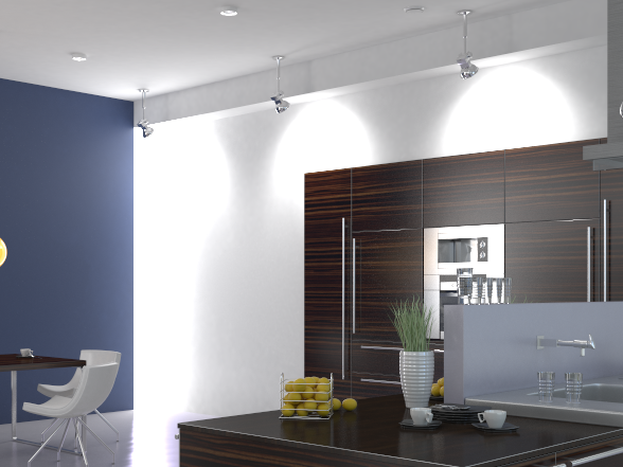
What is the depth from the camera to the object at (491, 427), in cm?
343.4
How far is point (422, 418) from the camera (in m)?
3.474
